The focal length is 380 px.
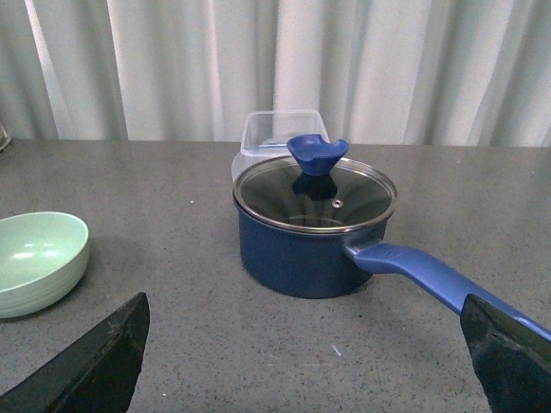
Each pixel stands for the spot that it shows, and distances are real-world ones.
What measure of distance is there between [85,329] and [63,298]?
0.056 meters

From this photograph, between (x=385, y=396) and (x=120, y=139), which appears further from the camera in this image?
(x=120, y=139)

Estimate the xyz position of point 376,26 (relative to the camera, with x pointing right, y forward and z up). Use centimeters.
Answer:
(17.5, 66.3, 31.2)

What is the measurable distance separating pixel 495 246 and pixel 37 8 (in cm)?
79.2

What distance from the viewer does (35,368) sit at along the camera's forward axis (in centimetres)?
29.8

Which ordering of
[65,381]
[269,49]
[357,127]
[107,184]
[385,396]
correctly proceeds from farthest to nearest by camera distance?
1. [357,127]
2. [269,49]
3. [107,184]
4. [385,396]
5. [65,381]

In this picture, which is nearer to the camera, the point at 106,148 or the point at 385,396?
the point at 385,396

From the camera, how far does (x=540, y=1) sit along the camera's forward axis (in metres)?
0.672

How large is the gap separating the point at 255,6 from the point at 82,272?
52.7 cm

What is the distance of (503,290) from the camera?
390 millimetres

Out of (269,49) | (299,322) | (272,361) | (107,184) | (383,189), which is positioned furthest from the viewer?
(269,49)

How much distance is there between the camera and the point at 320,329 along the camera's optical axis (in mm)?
339

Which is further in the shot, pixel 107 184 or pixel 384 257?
pixel 107 184

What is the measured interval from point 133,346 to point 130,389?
1.1 centimetres

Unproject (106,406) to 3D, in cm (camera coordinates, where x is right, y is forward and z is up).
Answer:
(-3.6, 7.7, -4.2)

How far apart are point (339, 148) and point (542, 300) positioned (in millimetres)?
256

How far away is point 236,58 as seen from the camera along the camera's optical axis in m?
0.695

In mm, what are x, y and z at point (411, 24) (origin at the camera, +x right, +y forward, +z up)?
(230, 651, 309)

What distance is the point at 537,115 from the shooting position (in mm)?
747

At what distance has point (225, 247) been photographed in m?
0.449

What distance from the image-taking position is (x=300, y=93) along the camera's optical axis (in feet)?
2.369

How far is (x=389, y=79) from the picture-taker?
0.704 meters

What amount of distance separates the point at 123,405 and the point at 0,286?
37.9 cm
